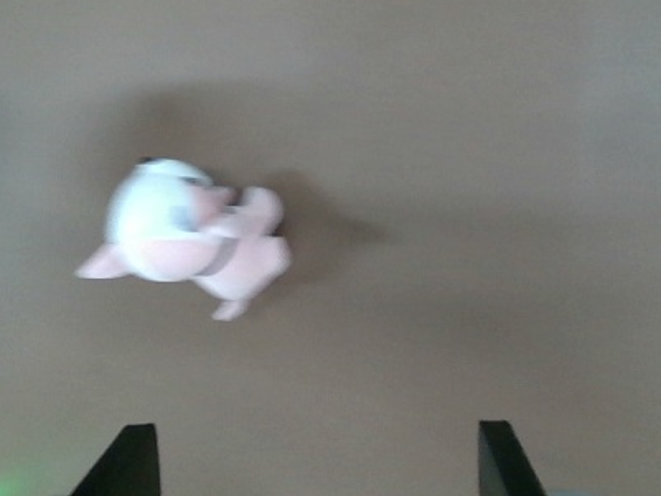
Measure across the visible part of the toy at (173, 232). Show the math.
Actual span ≈ 19.1 cm
Edge pixels: (109, 212), (285, 267)
Span in the image = sqrt((285 - 109)^2 + (267 - 212)^2) = 184 px
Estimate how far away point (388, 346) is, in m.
0.657
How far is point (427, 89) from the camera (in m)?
0.609
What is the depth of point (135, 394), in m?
0.813
